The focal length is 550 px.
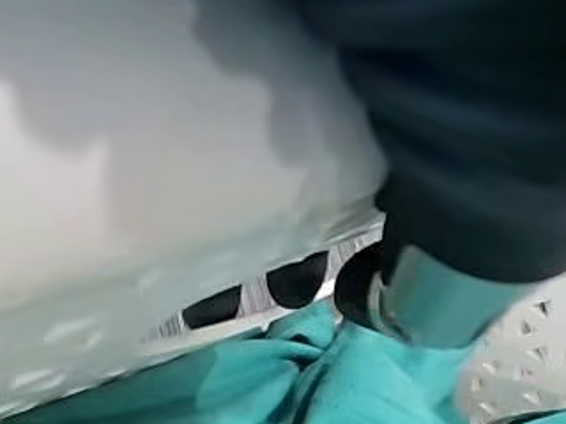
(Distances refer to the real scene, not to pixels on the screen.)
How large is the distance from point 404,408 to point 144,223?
141mm

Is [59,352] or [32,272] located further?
[59,352]

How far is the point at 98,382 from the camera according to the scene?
137 mm

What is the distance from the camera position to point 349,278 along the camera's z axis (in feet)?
0.345

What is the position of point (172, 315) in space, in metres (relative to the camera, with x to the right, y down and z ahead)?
(-0.021, 0.020, 0.104)

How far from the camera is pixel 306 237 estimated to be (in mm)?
84

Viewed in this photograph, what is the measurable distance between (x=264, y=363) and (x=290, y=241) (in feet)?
0.295

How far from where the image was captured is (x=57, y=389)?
0.400 ft

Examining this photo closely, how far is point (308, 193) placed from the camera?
0.065 m

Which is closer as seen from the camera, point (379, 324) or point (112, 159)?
point (112, 159)

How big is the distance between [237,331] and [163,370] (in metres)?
0.023

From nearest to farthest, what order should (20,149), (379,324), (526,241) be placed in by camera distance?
(20,149) < (526,241) < (379,324)

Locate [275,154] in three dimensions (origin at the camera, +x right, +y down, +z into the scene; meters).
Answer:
(-0.001, -0.006, 0.061)

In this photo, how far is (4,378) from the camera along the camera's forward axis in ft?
0.277

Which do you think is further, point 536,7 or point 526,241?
point 526,241

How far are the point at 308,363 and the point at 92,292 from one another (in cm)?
12.0

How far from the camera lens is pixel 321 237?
9.0cm

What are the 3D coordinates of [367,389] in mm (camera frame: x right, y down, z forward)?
(24, 53, 169)

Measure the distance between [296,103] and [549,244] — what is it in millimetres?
34

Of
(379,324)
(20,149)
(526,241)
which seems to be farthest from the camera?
(379,324)

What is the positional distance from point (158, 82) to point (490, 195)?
0.038 m

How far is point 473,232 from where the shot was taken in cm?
7.1

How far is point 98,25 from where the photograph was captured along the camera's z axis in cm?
5.1
